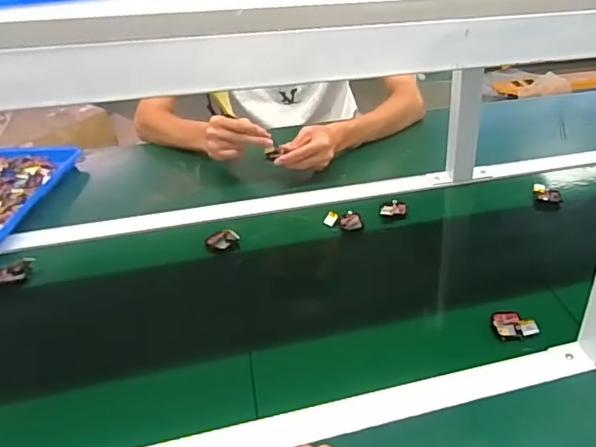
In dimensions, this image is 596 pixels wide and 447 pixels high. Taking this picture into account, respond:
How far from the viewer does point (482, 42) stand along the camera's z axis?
38.8 cm

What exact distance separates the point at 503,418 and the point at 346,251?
79.7cm

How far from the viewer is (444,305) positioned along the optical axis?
3.459ft

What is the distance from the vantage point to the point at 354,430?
0.551 metres

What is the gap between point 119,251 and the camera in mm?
884

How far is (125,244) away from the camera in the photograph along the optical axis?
0.888 metres

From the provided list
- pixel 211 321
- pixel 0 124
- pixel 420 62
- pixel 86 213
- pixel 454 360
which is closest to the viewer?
pixel 420 62

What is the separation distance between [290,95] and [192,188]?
1.096 feet

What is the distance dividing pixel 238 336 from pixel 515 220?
71.5 cm

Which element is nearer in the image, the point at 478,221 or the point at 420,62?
the point at 420,62

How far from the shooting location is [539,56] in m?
0.399

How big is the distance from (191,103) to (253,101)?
0.207 m

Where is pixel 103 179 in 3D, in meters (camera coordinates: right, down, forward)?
(-0.345, -0.084, 1.065)

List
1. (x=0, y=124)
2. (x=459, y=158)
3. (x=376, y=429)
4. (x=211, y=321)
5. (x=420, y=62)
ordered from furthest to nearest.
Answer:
(x=0, y=124), (x=211, y=321), (x=459, y=158), (x=376, y=429), (x=420, y=62)

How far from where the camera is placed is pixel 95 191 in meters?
1.047

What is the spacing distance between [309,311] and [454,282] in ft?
1.510

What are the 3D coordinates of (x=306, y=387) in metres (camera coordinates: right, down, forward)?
(0.016, 0.197, 0.656)

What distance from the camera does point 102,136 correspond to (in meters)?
2.286

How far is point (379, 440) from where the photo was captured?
538 millimetres

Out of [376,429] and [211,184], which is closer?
[376,429]

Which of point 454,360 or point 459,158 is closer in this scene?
point 454,360

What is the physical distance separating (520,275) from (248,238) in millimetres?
542

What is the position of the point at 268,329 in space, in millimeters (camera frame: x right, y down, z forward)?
(-61, 262, 1369)
